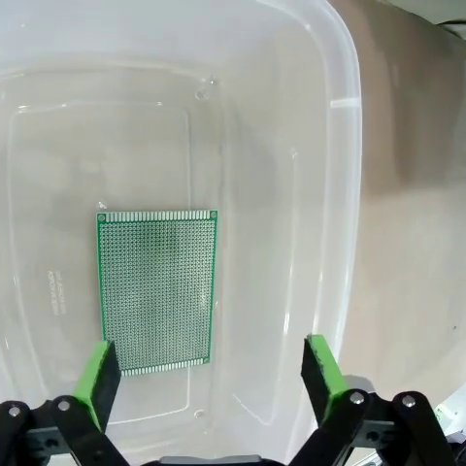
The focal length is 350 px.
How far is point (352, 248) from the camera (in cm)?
15.9
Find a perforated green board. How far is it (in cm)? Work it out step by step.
Pixel: (158, 289)
Edges: (99, 294), (213, 291)
Apparent size = sqrt((213 - 99)^2 + (294 - 291)^2) = 114 px
Real size ≈ 8.1 cm
Distance = focal length * real size / apparent size = 350 * 8.1 / 114 = 24.9 cm
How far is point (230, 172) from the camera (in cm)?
23.6
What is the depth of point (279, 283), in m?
0.21
